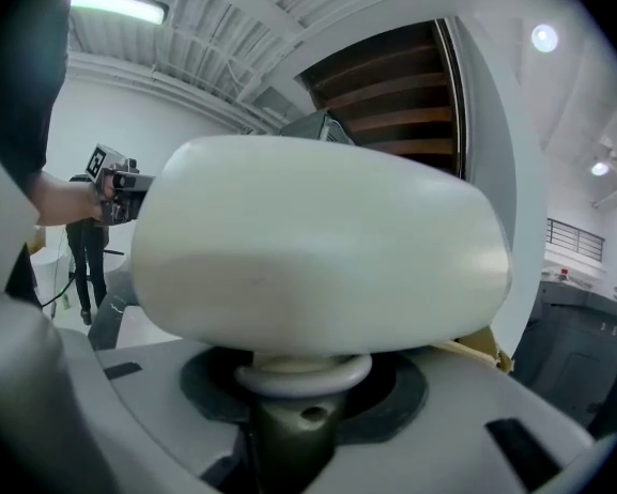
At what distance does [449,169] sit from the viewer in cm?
113.7

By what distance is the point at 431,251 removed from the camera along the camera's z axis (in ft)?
0.143

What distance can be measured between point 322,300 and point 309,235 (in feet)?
0.061

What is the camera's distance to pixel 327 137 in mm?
806

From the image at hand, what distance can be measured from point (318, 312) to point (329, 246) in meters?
0.019

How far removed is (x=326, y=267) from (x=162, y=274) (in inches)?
2.06

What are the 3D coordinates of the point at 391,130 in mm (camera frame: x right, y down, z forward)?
(772, -1079, 1208)

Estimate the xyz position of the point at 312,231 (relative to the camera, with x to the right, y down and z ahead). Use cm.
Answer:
(0.1, -0.4, 4.3)

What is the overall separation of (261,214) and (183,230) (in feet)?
0.080

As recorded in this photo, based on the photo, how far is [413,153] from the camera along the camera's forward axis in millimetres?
1217

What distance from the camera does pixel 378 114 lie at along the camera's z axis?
3.957ft

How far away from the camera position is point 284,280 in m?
0.043

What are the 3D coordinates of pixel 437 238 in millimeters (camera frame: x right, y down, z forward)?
(42, -3, 44)

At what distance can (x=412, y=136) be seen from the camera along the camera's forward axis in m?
1.170

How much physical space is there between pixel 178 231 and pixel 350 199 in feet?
0.168

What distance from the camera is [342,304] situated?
4.4 cm

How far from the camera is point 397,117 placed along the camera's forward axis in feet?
3.549
